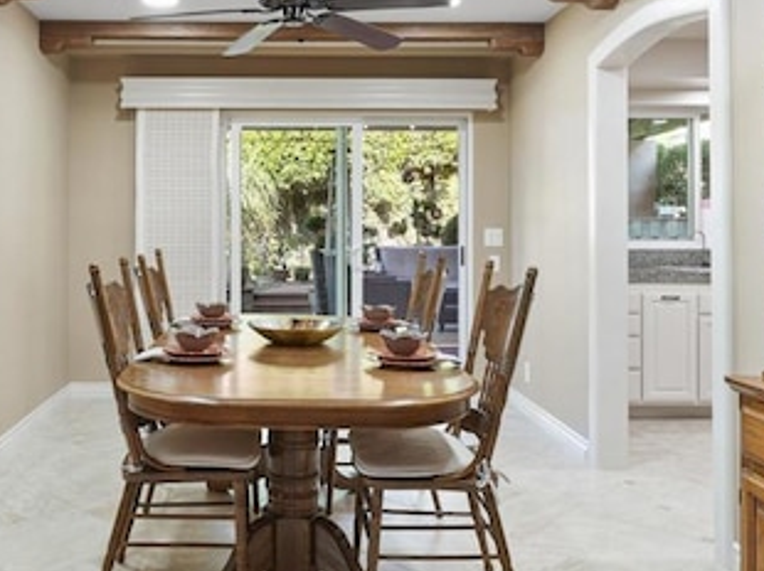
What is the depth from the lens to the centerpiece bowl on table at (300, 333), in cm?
309.8
